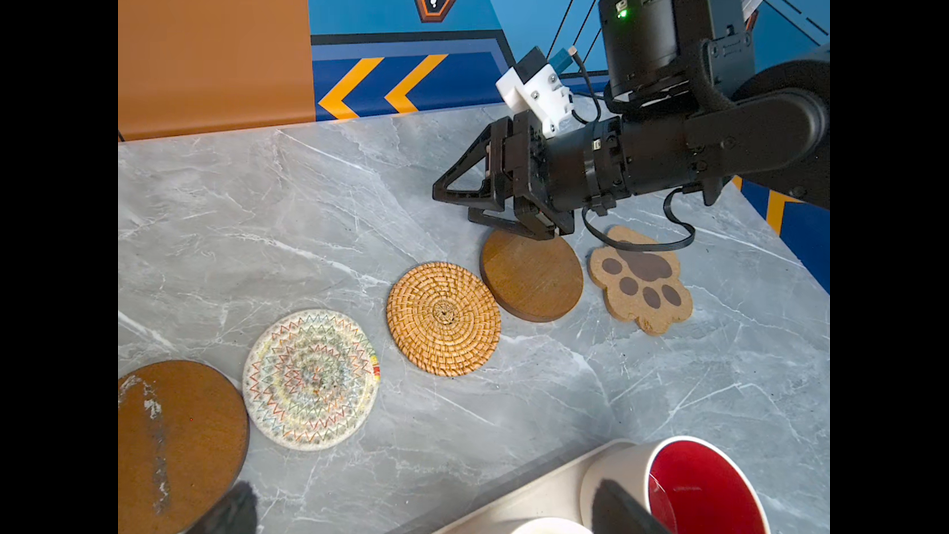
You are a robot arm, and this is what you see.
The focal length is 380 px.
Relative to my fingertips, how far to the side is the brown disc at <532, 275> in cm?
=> 11.2 right
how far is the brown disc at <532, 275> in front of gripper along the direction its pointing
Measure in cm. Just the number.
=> 28.9
